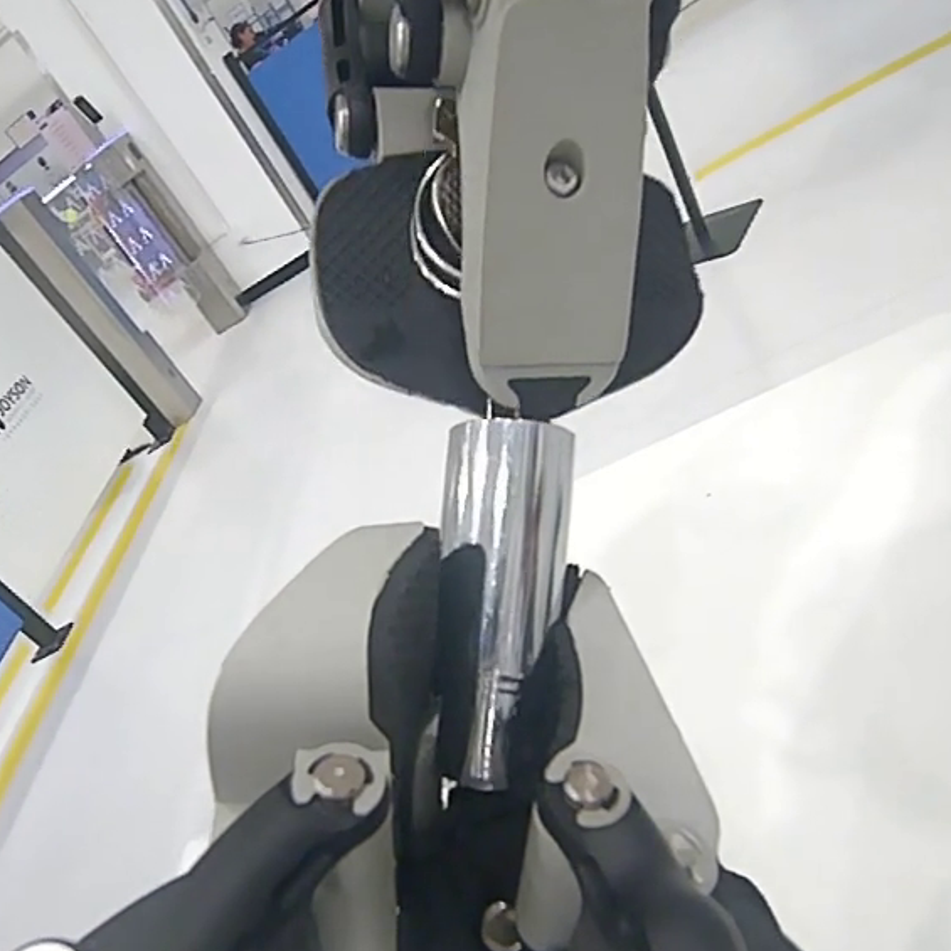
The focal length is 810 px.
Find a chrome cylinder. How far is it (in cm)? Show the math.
Pixel: (507, 470)
Edge pixels: (484, 790), (513, 419)
Span in pixels = √((513 − 484)² + (790 − 419)²) = 372 px
Physical span ≈ 5.1 cm
Distance from the camera = focal length × physical span / span in pixels = 810 × 5.1 / 372 = 11.1 cm
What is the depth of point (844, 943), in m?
0.312
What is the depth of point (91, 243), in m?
4.427
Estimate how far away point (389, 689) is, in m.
0.101
